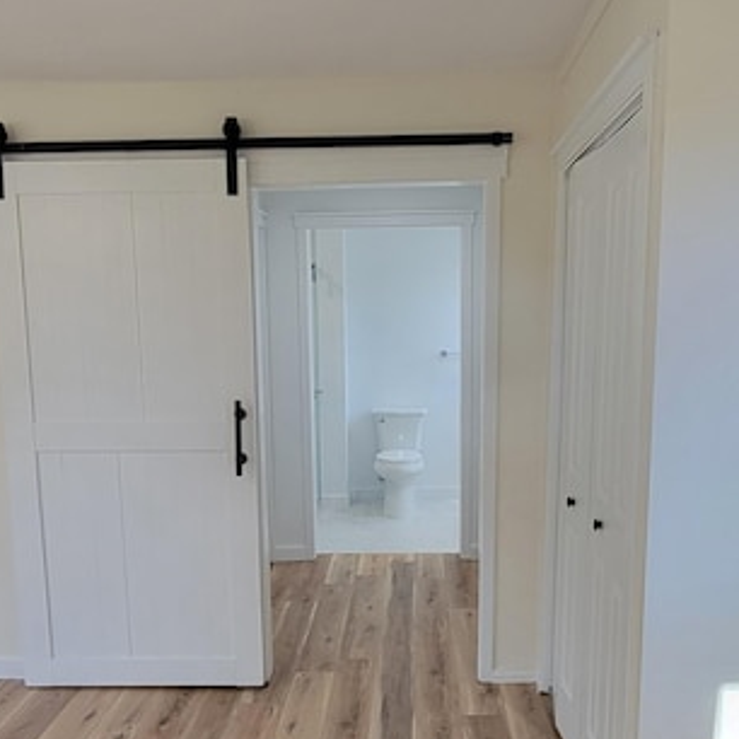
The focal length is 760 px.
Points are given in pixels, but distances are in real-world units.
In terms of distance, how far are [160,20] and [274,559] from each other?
3247mm

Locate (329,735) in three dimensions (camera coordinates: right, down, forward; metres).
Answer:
(-0.14, 1.32, 2.61)

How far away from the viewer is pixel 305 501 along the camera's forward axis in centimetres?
473

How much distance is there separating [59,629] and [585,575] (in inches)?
82.1

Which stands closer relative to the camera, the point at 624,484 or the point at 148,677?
the point at 624,484

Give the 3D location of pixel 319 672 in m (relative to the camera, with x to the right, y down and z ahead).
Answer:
(-0.21, 1.30, 3.13)

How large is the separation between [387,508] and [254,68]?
3.76m

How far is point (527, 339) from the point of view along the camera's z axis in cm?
289

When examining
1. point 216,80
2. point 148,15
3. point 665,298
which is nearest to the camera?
point 665,298

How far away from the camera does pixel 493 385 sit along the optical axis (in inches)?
114

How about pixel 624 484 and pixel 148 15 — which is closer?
pixel 624 484

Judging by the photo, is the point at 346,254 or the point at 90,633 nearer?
the point at 90,633

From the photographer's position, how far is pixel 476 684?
297 cm

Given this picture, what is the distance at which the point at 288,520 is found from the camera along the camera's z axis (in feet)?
15.6

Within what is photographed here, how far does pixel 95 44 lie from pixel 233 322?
3.19 ft

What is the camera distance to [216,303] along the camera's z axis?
2.92 metres

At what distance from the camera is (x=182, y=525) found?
2.97 m

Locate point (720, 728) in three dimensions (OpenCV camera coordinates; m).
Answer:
(0.79, 0.80, 1.60)

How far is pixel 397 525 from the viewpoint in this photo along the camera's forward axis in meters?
5.57

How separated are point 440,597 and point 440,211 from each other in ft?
7.18

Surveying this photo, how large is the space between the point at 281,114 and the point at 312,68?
0.20m

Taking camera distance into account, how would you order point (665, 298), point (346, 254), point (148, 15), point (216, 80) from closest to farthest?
point (665, 298) < point (148, 15) < point (216, 80) < point (346, 254)

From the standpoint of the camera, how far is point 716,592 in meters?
1.59
